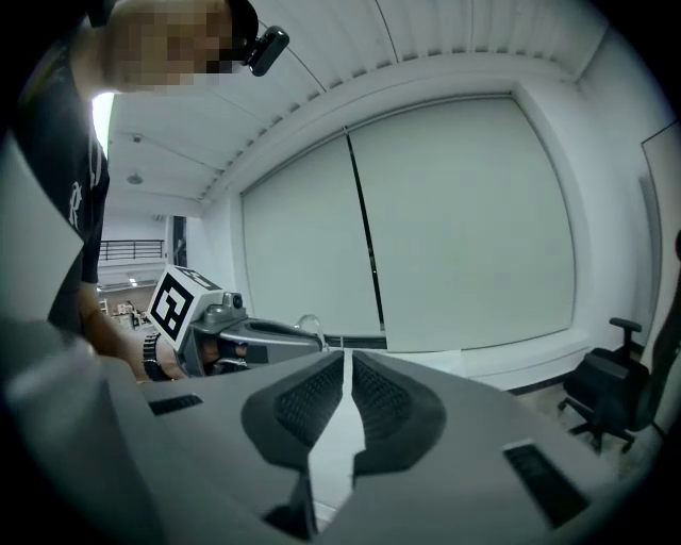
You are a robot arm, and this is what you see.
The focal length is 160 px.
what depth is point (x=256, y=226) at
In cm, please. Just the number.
195.2

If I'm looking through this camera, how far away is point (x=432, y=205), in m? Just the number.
1.100

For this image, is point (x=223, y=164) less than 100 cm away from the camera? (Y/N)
N

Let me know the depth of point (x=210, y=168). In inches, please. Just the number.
64.9

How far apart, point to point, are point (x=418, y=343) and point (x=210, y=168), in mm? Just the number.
3299

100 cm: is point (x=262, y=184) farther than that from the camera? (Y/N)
Y

